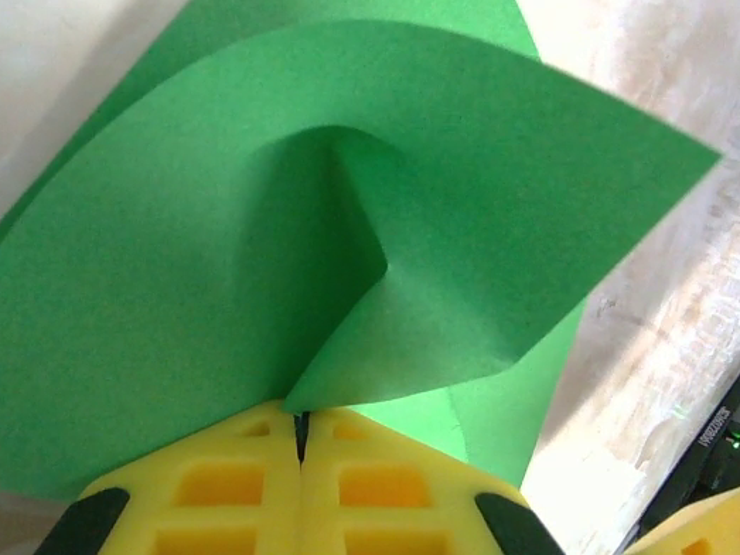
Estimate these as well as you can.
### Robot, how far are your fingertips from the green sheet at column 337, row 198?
41 mm in a straight line.

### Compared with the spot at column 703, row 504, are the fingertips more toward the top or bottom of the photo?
The fingertips are closer to the top edge than the spot at column 703, row 504.

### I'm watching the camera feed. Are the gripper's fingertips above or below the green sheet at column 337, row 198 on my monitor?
The gripper's fingertips appear below the green sheet at column 337, row 198 in the 2D image.

